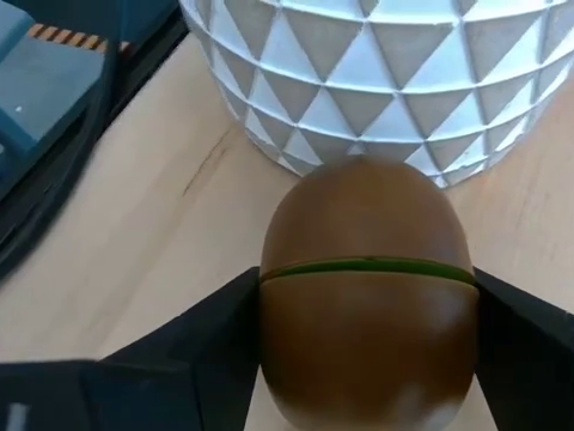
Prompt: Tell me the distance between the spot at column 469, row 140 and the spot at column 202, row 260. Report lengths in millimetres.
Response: 93

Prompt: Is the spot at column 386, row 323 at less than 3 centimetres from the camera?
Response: nope

